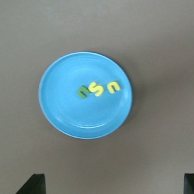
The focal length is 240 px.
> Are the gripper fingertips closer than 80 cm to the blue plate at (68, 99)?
yes
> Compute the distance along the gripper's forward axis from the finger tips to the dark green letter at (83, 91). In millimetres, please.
359
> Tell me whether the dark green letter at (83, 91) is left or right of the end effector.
left
